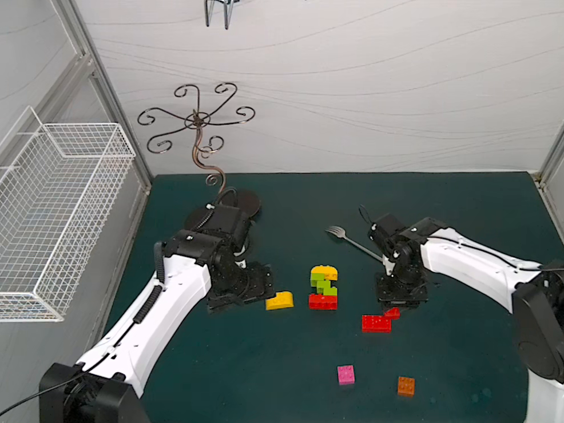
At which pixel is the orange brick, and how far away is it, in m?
(406, 384), 0.841 m
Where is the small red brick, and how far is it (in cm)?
(318, 302), 95.9 cm
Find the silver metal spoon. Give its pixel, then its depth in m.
(333, 230), 1.107 m
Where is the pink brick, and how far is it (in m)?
(346, 374), 0.857 m
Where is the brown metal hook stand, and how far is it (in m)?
(246, 204), 1.139 m
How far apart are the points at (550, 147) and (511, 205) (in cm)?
20.6
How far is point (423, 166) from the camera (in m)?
1.248
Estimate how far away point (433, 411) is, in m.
0.833
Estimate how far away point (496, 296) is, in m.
0.569
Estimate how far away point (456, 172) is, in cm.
123.1
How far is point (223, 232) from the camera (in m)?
0.651
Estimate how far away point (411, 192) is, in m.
1.227
